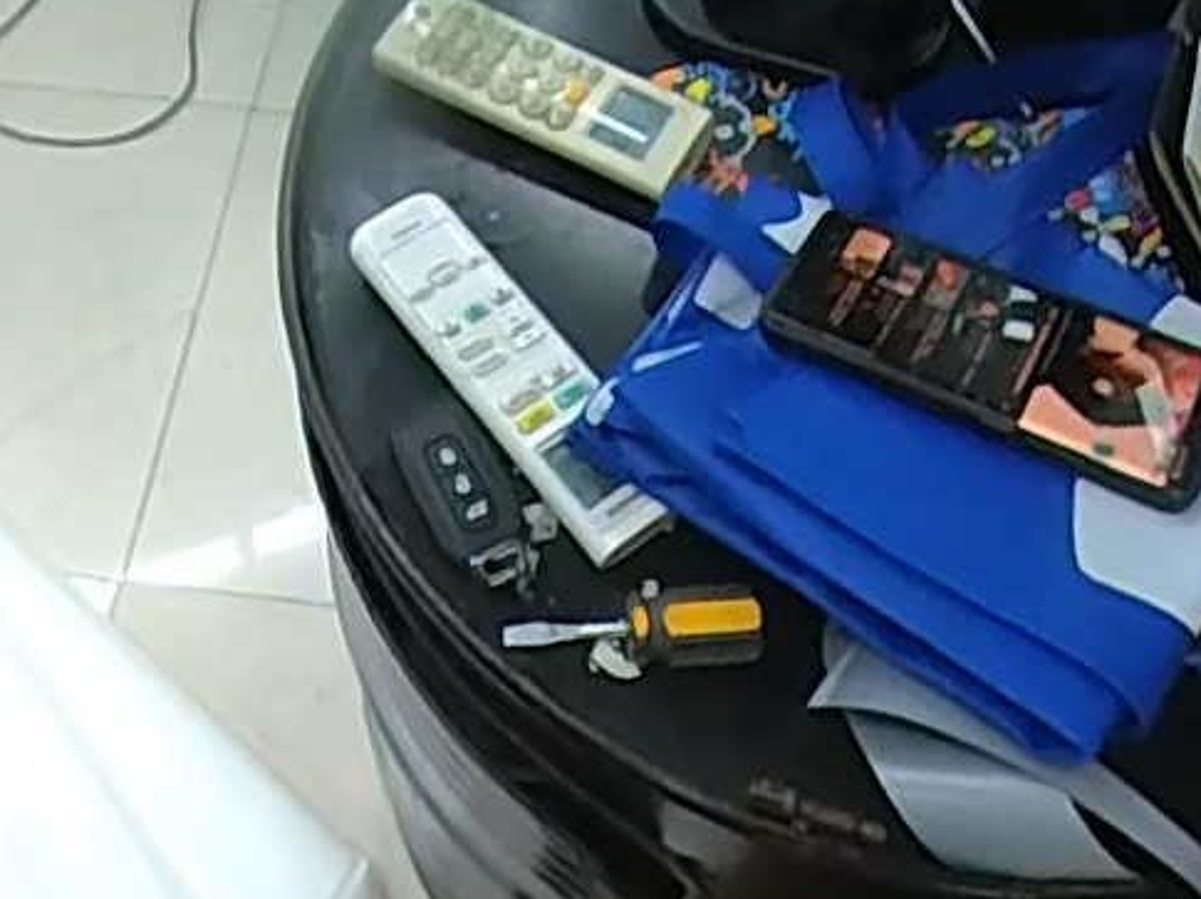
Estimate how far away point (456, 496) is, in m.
0.554
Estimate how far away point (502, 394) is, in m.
0.569
